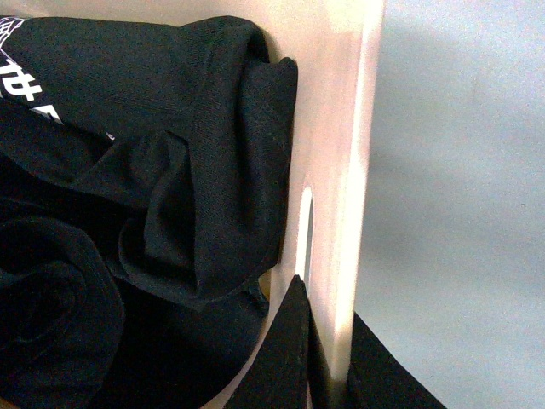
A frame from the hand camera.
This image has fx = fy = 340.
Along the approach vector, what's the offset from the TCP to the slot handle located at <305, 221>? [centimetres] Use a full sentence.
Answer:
To be level with the slot handle located at <305, 221>, the gripper must still advance 2.0cm.
